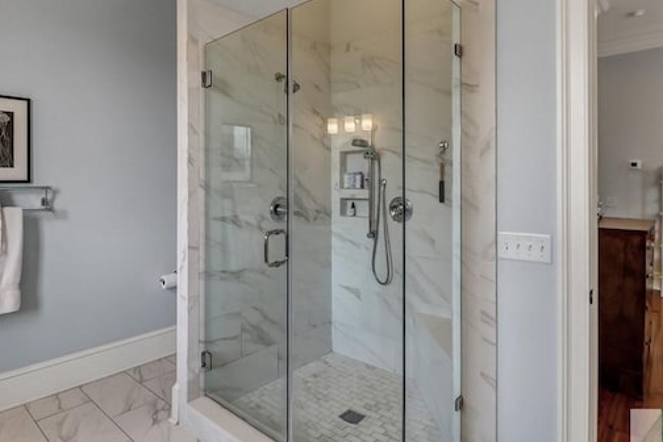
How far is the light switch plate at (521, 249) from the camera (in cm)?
152.8
